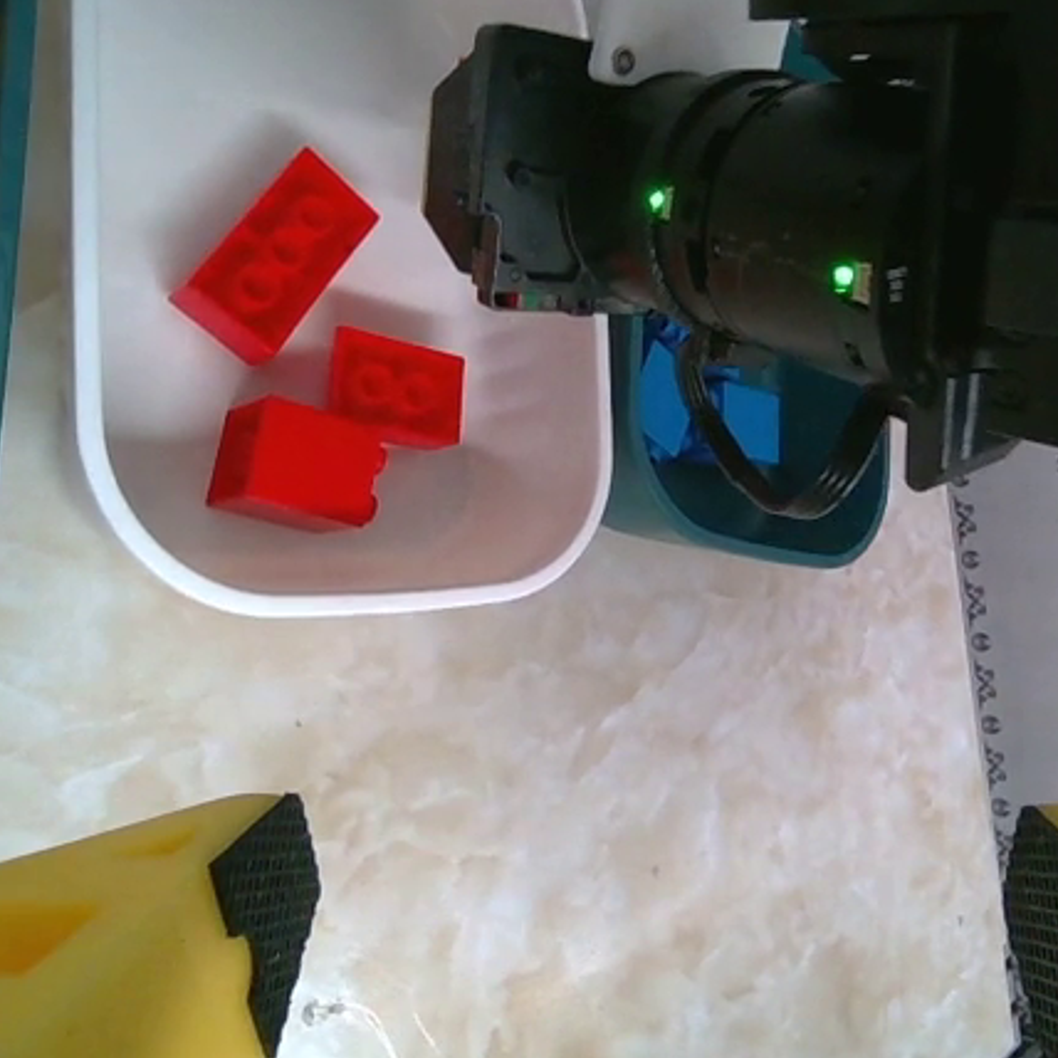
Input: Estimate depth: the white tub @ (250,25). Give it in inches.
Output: 12.7 in.
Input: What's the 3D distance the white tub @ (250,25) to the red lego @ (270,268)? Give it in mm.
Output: 93 mm.
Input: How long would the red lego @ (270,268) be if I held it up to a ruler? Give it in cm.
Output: 6.5 cm.
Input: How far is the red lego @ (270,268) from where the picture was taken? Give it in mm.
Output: 297 mm.
